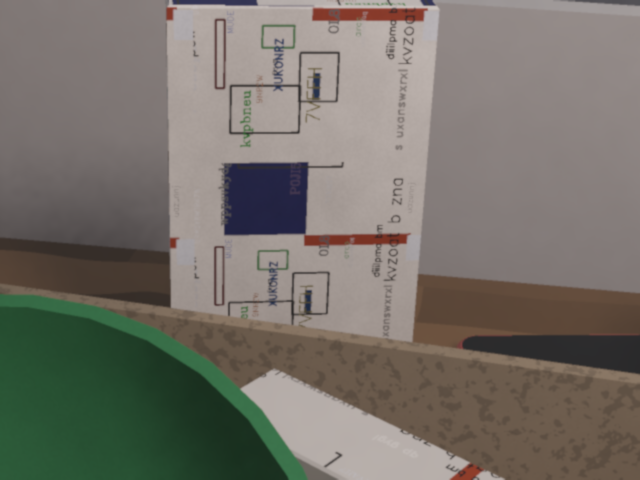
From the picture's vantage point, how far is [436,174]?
694mm

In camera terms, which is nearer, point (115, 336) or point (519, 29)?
point (115, 336)

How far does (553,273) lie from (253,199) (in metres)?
0.339

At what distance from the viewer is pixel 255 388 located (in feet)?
1.166

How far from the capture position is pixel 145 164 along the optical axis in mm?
712

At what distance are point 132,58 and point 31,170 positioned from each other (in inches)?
3.70

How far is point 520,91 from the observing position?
2.192 ft

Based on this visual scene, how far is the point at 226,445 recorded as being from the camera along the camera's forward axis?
23.4 cm

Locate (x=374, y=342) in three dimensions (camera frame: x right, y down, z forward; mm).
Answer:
(17, 32, 391)

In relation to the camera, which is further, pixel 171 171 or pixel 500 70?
pixel 500 70

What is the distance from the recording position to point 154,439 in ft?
0.819

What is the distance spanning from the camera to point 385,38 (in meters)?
0.393

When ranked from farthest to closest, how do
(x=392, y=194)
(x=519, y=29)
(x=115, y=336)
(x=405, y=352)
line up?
(x=519, y=29) > (x=392, y=194) > (x=405, y=352) > (x=115, y=336)

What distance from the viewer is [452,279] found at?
0.592 metres

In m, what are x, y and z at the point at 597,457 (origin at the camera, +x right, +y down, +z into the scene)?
(0.086, 0.067, 0.389)

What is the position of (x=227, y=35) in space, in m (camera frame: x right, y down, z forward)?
(-0.028, -0.063, 0.386)

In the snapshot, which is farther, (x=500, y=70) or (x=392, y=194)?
(x=500, y=70)

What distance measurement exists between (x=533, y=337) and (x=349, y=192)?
0.151 metres

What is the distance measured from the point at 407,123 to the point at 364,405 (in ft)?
0.300

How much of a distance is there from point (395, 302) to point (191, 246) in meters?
0.074

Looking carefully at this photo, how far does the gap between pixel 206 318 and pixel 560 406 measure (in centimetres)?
11.3

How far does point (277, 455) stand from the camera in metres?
0.219

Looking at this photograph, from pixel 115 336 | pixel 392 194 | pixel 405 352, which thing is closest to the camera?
pixel 115 336
